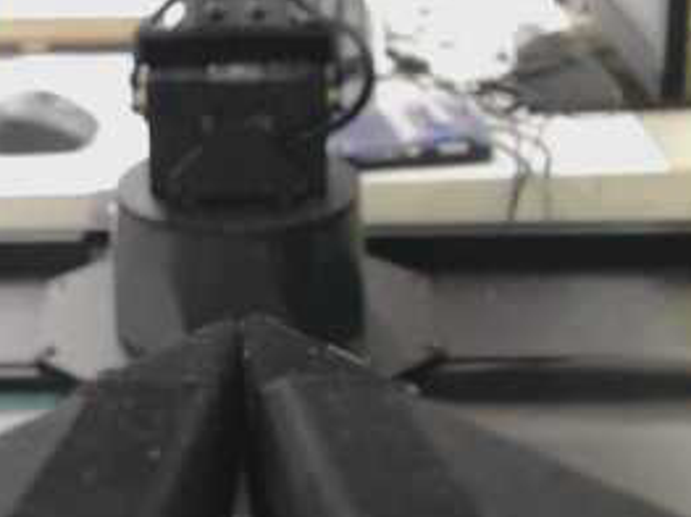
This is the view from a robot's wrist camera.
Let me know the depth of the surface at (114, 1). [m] about 1.474 m
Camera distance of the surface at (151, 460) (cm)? about 10.8 cm
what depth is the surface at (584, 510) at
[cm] about 9.7 cm
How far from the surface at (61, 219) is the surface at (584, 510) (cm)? about 98.9 cm
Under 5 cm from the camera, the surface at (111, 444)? no
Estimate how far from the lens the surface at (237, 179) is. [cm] about 68.8 cm
